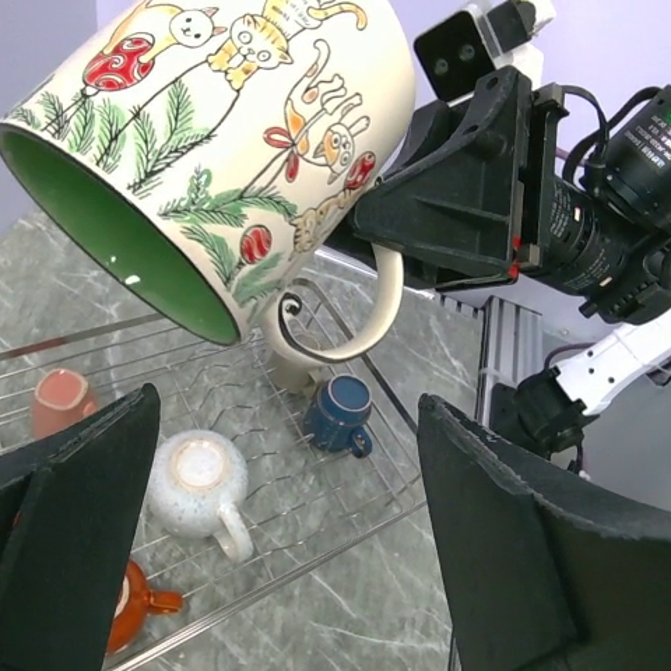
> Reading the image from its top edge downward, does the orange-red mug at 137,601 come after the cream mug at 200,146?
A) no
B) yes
B
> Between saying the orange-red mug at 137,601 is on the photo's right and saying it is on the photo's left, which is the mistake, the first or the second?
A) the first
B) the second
A
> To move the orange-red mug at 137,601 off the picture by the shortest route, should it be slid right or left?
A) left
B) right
A
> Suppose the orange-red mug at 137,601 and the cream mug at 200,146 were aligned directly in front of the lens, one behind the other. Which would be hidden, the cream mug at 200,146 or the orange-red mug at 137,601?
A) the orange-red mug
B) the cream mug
A
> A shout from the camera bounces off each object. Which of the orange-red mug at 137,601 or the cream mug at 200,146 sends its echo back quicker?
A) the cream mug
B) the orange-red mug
A
